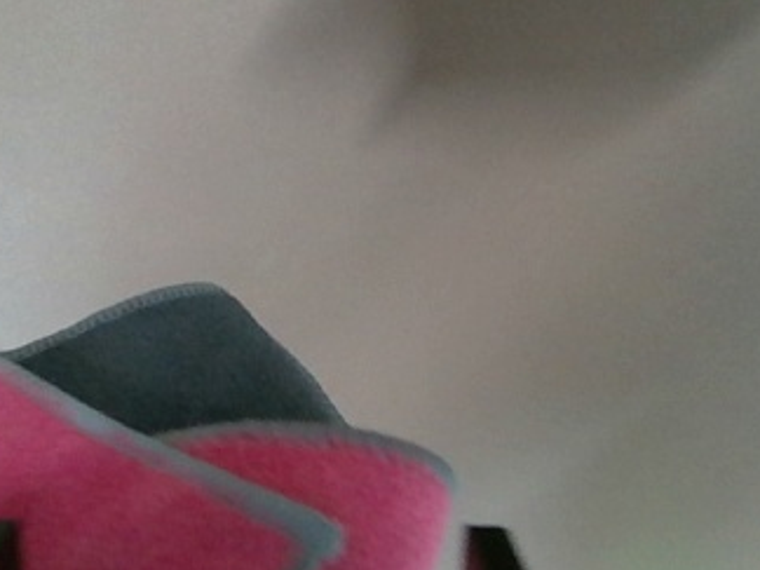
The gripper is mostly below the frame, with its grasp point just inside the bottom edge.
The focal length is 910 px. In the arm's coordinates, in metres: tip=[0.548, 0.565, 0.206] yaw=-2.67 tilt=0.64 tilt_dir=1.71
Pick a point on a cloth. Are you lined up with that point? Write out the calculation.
Cloth: at (139, 564)
Where the gripper would land, going straight down: (248, 556)
Offset right in the image ≈ -0.015 m
Offset up in the image ≈ 0.013 m
Image right, in the arm's axes = (cos(yaw), sin(yaw)) = (cos(-2.67), sin(-2.67)) = (-0.891, -0.454)
Image up, in the arm's axes = (-sin(yaw), cos(yaw)) = (0.454, -0.891)
Move = offset right × image right + offset up × image up = -0.015 × (-0.891, -0.454) + 0.013 × (0.454, -0.891) = (0.019, -0.005) m
Target = tip + move = (0.548, 0.565) + (0.019, -0.005) = (0.567, 0.560) m
Distance to move = √(0.019² + (-0.005)²) = 0.01965 m
Lined up (within 0.02 m)? 0.01965 < 0.02, so yes
